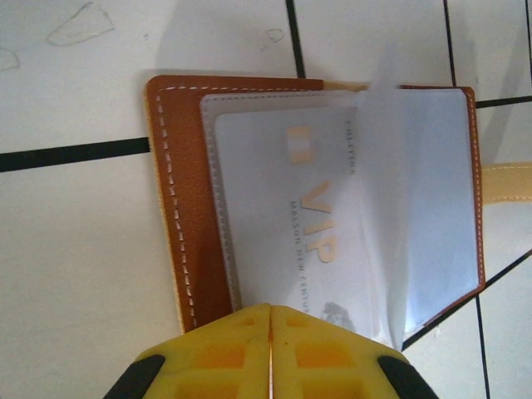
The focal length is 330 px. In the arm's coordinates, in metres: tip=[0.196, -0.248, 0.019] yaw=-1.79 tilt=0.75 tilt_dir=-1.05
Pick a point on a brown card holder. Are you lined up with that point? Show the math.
Brown card holder: at (179, 209)
Spot straight below the gripper: (250, 311)
Gap right in the image ~ -0.024 m
Gap up in the image ~ 0.031 m
Image right, in the arm's axes = (cos(yaw), sin(yaw)) = (cos(-1.79), sin(-1.79)) = (-0.217, -0.976)
Image up, in the arm's axes = (-sin(yaw), cos(yaw)) = (0.976, -0.217)
Move = gap right * image right + gap up * image up = -0.024 * (-0.217, -0.976) + 0.031 * (0.976, -0.217) = (0.035, 0.017) m
Goal = tip + move = (0.196, -0.248) + (0.035, 0.017) = (0.231, -0.231) m
Length of the move = sqrt(0.035**2 + 0.017**2) = 0.039 m
Lined up (within 0.02 m)? 0.039 >= 0.02, so no
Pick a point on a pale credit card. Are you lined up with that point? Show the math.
Pale credit card: at (307, 225)
Spot straight below the gripper: (250, 311)
Gap right in the image ~ 0.016 m
Gap up in the image ~ 0.026 m
Image right, in the arm's axes = (cos(yaw), sin(yaw)) = (cos(-1.79), sin(-1.79)) = (-0.217, -0.976)
Image up, in the arm's axes = (-sin(yaw), cos(yaw)) = (0.976, -0.217)
Move = gap right * image right + gap up * image up = 0.016 * (-0.217, -0.976) + 0.026 * (0.976, -0.217) = (0.022, -0.021) m
Goal = tip + move = (0.196, -0.248) + (0.022, -0.021) = (0.218, -0.269) m
Length of the move = sqrt(0.022**2 + (-0.021)**2) = 0.030 m
Lined up (within 0.02 m)? 0.030 >= 0.02, so no
